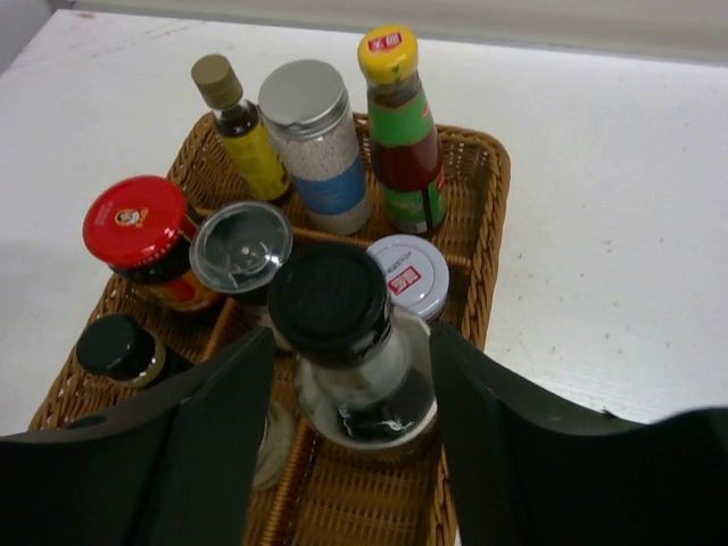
(1) Between the red-capped jar seen at column 140, row 226 and the brown wicker tray, what's closest to the camera?
(1) the red-capped jar (2) the brown wicker tray
Solution: 1
(2) Is the white-capped jar seen at column 302, row 97's width under 3.2 centimetres?
(1) No (2) Yes
Solution: 1
(3) What's the distance to the black-capped bottle seen at column 115, row 349 from the camera position?
(1) 13 centimetres (2) 27 centimetres (3) 58 centimetres
Solution: 2
(4) Now find how far the brown wicker tray seen at column 332, row 499 is from the white-capped jar seen at column 302, row 97.
(1) 16 centimetres (2) 28 centimetres (3) 87 centimetres (4) 49 centimetres
Solution: 2
